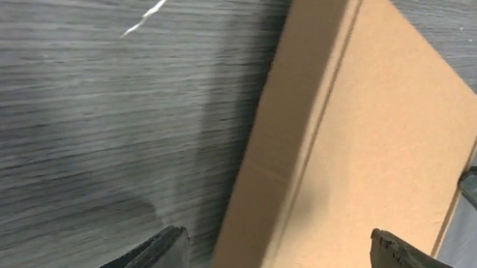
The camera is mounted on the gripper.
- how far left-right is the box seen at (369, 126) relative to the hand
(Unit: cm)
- 4.0 cm to the right.
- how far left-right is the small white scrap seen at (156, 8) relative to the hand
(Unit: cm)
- 4.0 cm to the left.
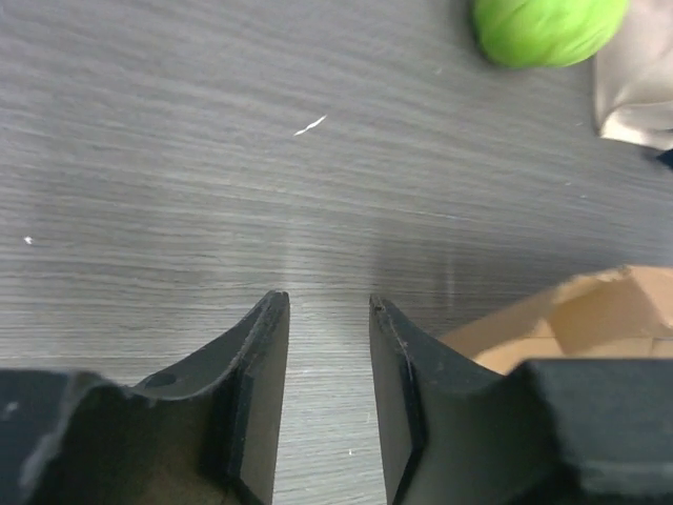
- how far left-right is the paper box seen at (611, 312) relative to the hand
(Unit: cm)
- 12.1 cm to the right.
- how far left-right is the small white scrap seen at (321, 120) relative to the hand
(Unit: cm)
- 0.5 cm to the left.
